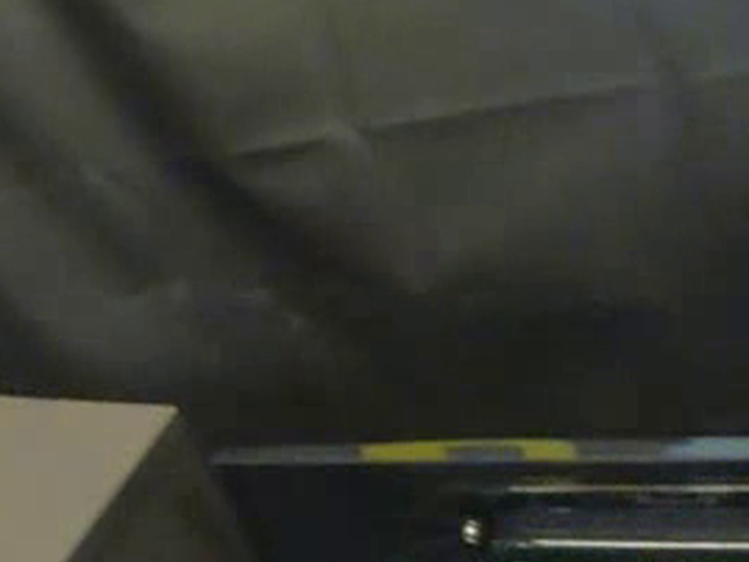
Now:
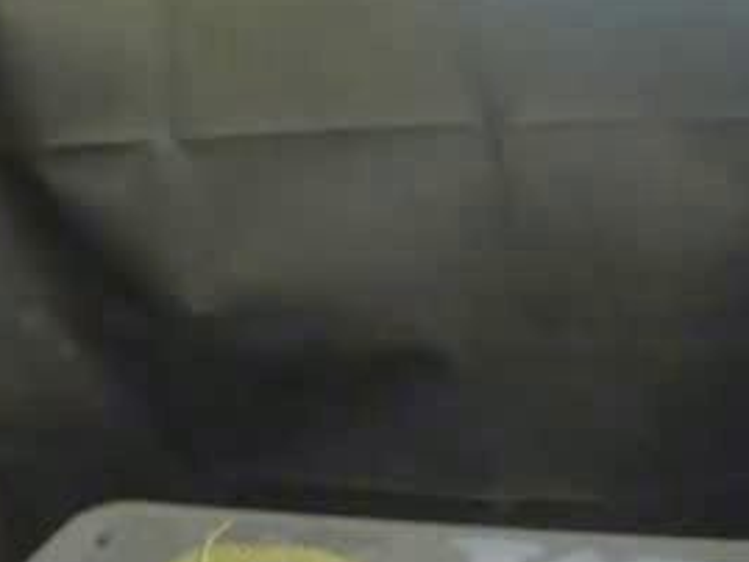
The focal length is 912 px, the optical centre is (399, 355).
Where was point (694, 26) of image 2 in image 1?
out of view
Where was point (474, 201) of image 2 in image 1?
[671, 163]
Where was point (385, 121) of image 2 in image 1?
[568, 90]
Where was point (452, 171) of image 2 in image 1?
[644, 134]
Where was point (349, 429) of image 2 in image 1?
[581, 377]
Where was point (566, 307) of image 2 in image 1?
out of view
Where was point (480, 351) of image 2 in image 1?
[694, 302]
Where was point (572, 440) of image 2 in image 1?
out of view
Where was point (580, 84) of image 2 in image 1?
out of view
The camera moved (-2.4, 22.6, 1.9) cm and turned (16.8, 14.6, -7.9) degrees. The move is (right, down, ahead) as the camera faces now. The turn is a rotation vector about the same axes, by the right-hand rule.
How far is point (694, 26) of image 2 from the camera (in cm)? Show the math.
Same point in image 1: out of view, so can't triangulate
Estimated depth ≈ 76.7 cm
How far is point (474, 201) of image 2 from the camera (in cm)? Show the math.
Same point in image 1: (671, 163)
Lens distortion: too large to triangulate
Estimated depth ≈ 83.1 cm
